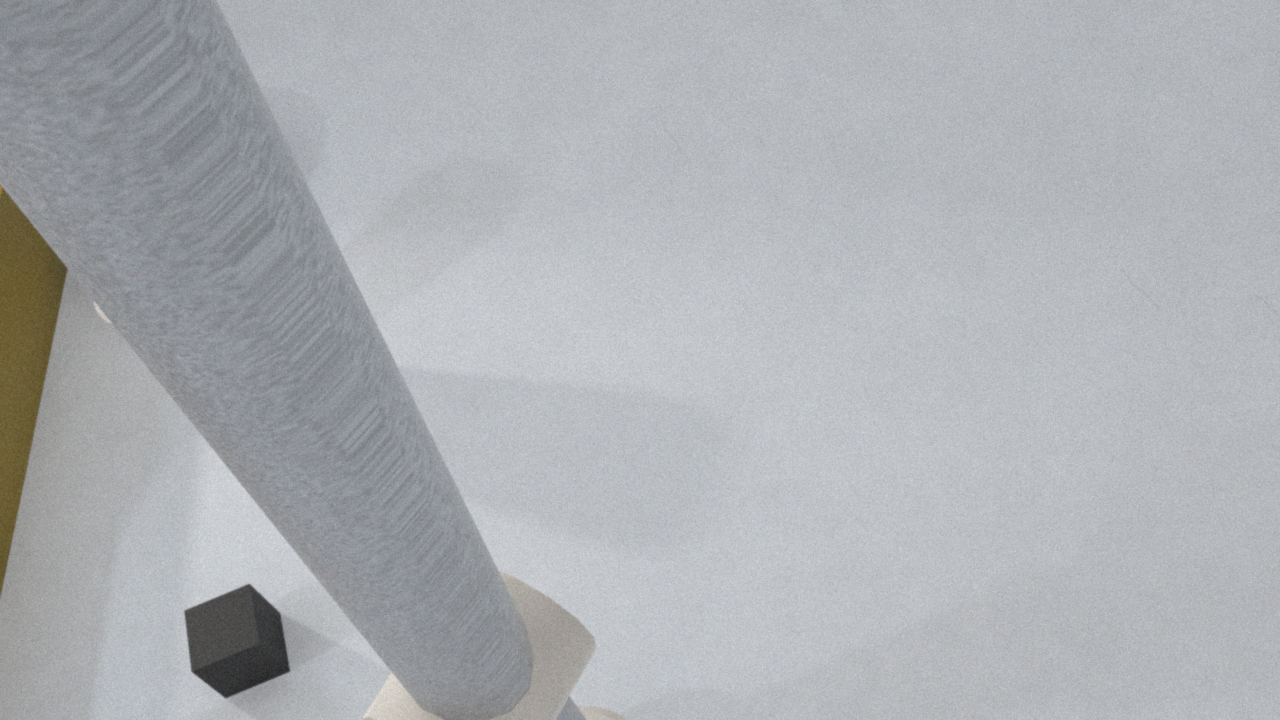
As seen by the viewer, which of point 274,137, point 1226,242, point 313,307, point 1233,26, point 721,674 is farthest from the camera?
point 1233,26

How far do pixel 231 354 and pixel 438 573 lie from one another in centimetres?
12.3

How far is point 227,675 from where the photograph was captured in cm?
66.1

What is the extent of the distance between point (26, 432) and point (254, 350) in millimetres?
637

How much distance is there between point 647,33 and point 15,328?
0.451 m

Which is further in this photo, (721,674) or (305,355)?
(721,674)

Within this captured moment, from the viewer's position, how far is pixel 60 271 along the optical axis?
2.911ft

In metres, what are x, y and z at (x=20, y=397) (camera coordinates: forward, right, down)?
(0.810, -0.380, 0.023)

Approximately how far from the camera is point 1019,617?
0.607 m

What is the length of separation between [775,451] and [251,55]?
54.7 centimetres

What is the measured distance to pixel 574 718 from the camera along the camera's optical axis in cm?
50.7

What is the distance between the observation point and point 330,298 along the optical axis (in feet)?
0.853

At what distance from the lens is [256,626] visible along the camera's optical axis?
65.5cm

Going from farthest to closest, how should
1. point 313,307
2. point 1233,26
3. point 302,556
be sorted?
point 1233,26 > point 302,556 > point 313,307

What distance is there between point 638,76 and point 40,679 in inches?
20.15

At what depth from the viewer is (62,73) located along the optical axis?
0.610ft

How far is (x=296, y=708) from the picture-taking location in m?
0.664

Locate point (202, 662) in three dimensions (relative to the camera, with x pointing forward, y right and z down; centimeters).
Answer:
(65.0, -21.5, 14.9)

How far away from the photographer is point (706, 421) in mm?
708

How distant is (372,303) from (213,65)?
2.015ft

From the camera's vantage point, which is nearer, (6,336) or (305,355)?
(305,355)

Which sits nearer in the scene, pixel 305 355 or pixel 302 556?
pixel 305 355

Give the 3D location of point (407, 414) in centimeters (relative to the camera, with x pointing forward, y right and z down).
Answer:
(30.9, -5.4, 1.3)
